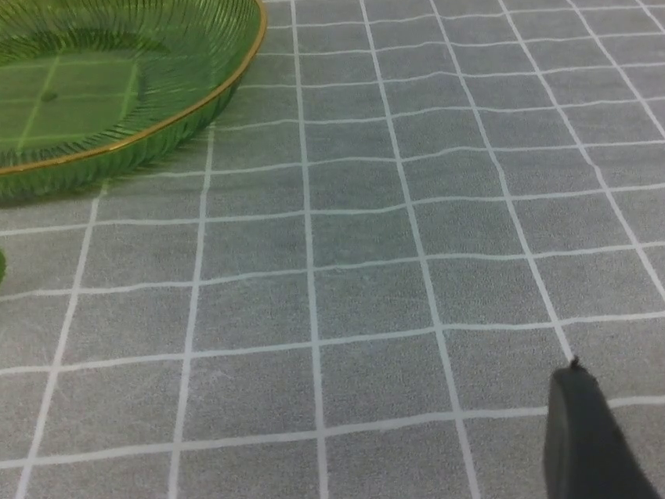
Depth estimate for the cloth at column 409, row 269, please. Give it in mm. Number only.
297
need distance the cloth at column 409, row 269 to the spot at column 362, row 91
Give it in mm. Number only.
145
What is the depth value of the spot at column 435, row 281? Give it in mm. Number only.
291
